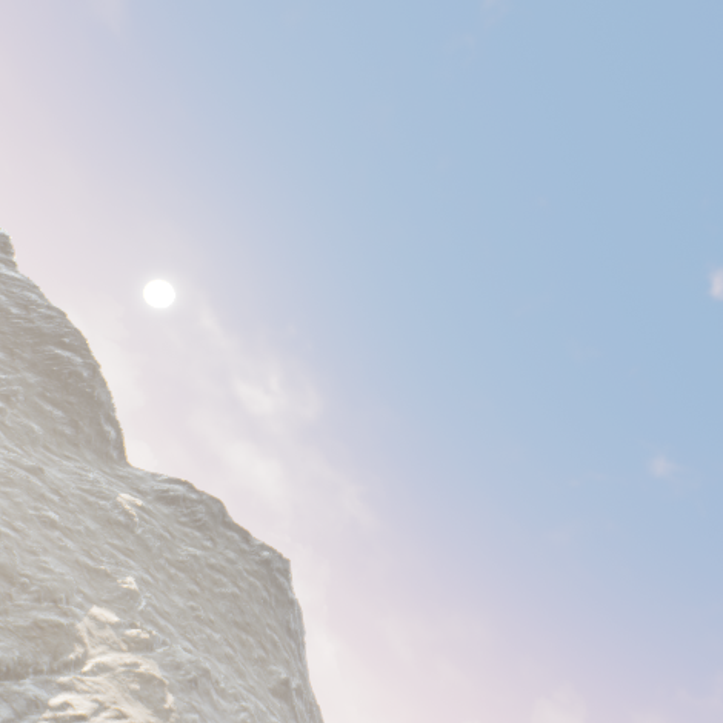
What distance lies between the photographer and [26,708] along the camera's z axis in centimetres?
3737

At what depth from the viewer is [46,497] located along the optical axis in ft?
240

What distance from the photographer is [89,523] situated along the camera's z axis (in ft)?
254

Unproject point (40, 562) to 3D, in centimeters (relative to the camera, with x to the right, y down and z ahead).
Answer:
(-3433, 2217, 5684)

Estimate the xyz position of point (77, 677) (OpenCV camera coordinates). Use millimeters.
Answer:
(-24339, 27849, 44885)

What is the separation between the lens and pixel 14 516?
2442 inches

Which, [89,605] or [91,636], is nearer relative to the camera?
[91,636]

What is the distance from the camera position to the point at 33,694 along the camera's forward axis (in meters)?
38.7

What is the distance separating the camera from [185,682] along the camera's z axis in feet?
191

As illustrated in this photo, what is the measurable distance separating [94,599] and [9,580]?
45.5ft

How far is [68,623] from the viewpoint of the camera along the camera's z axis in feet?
163

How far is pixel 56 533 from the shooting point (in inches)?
2623

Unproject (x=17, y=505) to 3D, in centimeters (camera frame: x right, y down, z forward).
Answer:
(-4168, 1808, 6490)

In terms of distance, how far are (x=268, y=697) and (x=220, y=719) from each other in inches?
988

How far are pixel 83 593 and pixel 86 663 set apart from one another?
12366 millimetres

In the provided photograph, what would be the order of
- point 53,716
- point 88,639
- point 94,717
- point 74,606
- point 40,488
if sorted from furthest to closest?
point 40,488, point 74,606, point 88,639, point 94,717, point 53,716

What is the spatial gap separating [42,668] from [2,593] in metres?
8.72

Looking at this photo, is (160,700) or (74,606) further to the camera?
(74,606)

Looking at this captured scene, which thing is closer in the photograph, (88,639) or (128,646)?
(88,639)

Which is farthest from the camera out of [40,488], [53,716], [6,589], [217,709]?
[40,488]

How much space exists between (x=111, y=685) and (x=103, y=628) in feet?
31.7

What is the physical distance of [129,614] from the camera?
6397 centimetres

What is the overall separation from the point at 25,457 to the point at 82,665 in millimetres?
44634
